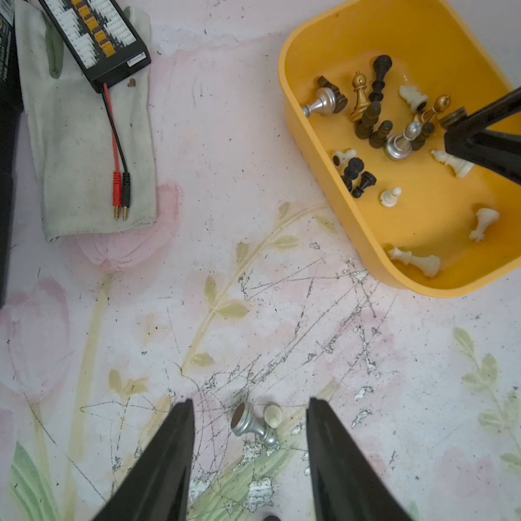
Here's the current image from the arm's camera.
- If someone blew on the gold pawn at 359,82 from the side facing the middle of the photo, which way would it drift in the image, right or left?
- Right.
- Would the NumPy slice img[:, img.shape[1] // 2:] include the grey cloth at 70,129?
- No.
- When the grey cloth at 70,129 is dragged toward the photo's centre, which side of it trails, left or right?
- Left.
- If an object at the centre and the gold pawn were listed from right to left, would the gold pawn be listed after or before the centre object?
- Before.
